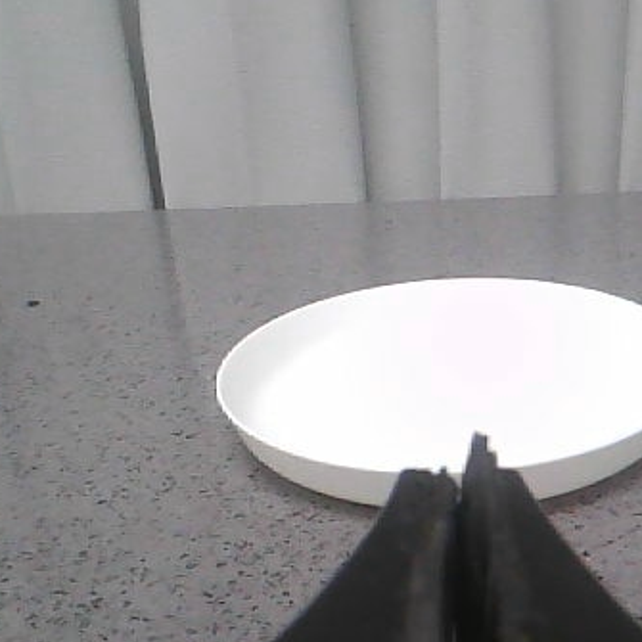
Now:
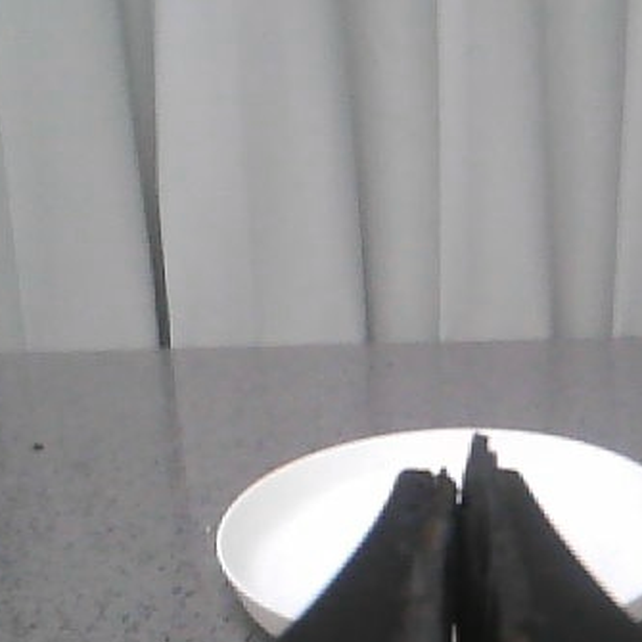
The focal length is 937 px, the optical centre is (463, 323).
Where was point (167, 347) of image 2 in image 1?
[161, 209]
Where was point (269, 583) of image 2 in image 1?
[270, 423]
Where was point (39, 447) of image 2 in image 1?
[34, 303]
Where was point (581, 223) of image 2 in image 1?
[587, 71]
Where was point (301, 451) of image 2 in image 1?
[301, 304]
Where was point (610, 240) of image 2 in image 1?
[617, 89]
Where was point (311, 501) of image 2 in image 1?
[312, 348]
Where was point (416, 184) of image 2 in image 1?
[414, 32]
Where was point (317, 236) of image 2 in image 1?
[311, 89]
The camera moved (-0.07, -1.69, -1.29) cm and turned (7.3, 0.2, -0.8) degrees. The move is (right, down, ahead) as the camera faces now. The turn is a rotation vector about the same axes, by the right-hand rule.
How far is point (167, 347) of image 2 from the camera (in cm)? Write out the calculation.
In image 1: (161, 209)
Lens distortion: small
Without the rotation = (161, 209) rotated by (-7.3, -0.2, 0.8) degrees = (160, 325)
Parallax in y = 325 - 347 = -22 px
Pixels from centre = 325 - 323 = 2 px
Depth = (focal length · move down - pixels from centre · move ahead) / parallax = (937 · (-1.69) - 2 · (-1.29)) / (-22) = (-1583.53 - (-2.58)) / (-22) = -1580.95 / (-22) = 71.9 cm
